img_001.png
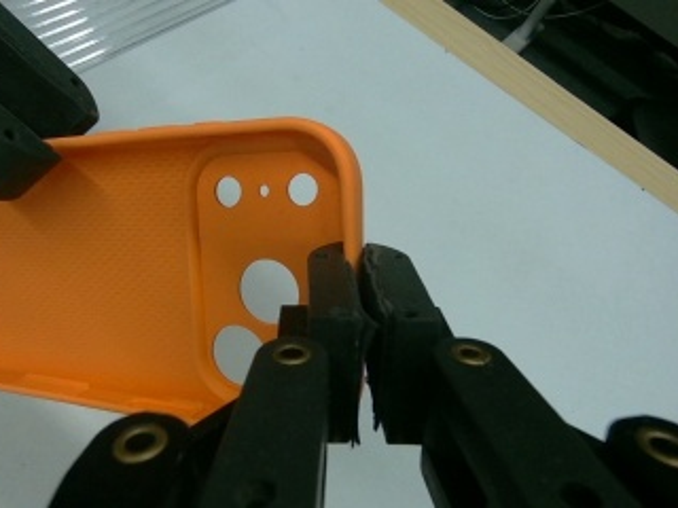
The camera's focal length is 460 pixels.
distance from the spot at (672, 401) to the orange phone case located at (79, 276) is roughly 13.7 inches
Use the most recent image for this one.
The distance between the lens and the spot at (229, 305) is 4.1 inches.
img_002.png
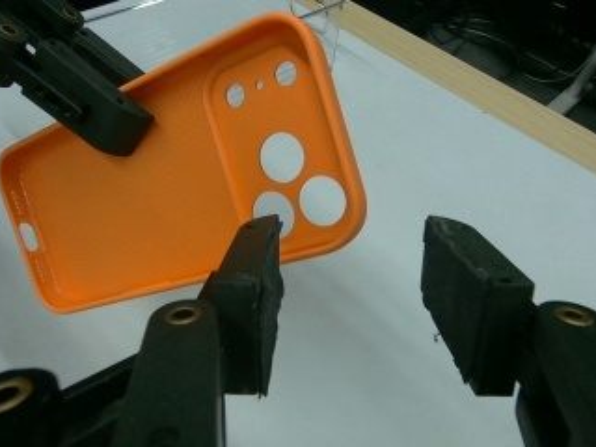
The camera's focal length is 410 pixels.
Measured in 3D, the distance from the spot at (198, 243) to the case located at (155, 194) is 1.0 inches.
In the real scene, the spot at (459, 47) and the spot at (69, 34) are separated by 71.5 inches, point to point.
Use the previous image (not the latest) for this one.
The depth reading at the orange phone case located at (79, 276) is 4.5 inches.
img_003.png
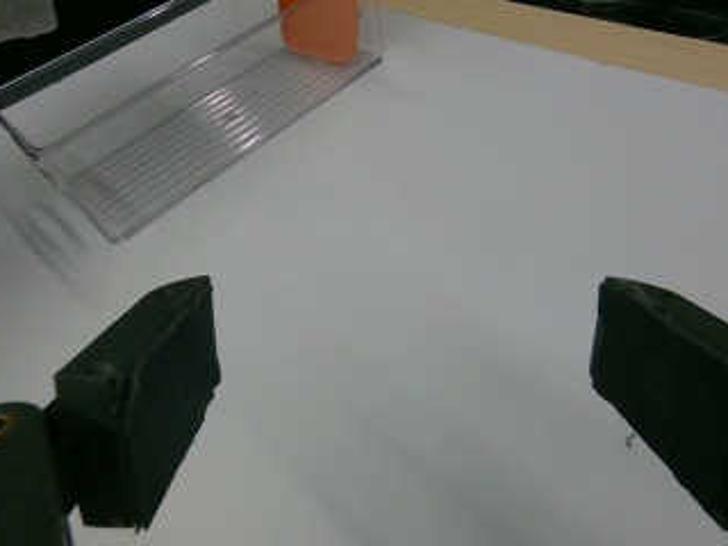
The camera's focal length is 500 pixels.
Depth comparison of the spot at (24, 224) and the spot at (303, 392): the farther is the spot at (24, 224).
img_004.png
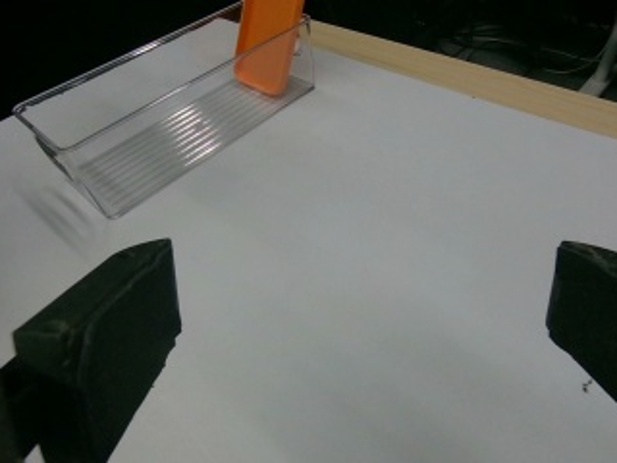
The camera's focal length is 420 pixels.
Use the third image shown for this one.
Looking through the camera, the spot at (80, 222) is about 12.7 inches away.
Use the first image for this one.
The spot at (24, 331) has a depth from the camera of 5.1 inches.
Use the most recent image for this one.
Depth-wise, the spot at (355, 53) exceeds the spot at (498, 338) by 11.5 inches.
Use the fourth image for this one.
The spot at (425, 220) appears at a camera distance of 12.1 inches.
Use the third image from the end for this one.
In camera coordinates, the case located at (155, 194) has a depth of 6.3 inches.
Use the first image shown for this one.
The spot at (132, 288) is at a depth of 4.3 inches.
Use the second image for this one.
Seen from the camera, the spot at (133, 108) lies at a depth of 5.7 inches.
